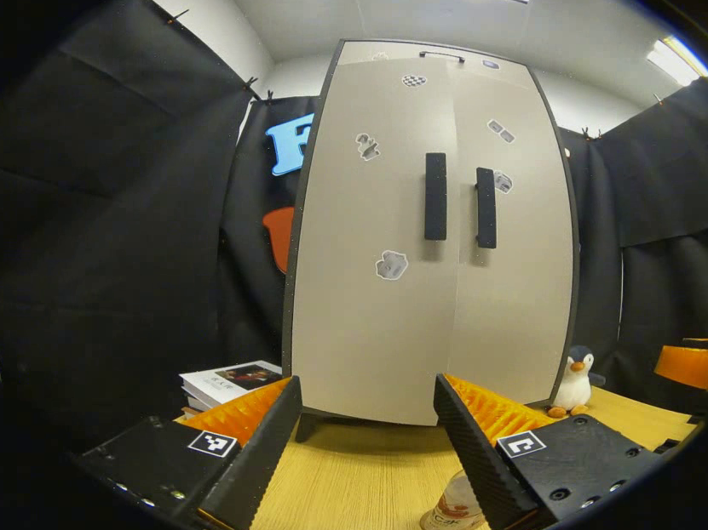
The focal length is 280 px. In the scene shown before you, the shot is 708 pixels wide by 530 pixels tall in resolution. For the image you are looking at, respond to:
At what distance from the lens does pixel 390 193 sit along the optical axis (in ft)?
1.26

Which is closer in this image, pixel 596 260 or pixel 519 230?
pixel 519 230

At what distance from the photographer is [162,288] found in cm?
67.1

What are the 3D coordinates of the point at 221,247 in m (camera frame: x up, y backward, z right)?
(0.069, -0.925, -0.490)

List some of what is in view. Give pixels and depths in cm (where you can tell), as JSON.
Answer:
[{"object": "wooden table", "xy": [354, 476]}, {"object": "tall beige cabinet", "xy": [423, 289], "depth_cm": 36.1}]

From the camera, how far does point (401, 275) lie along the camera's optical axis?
0.37 m

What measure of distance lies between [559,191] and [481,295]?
0.911 feet

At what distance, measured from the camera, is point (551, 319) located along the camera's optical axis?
376 mm

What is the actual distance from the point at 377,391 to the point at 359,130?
47.3 cm

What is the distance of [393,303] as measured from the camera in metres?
0.37

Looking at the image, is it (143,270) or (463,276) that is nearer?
(463,276)

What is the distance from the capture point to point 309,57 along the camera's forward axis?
1398mm

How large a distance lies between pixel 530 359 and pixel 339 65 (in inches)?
30.28

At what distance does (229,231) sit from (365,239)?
716mm

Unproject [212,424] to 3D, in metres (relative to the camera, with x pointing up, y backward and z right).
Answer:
(-0.077, -0.084, -0.061)

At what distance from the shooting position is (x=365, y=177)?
15.66 inches

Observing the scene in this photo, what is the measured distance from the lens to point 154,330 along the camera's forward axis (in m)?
0.63

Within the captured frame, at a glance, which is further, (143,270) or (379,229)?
(143,270)
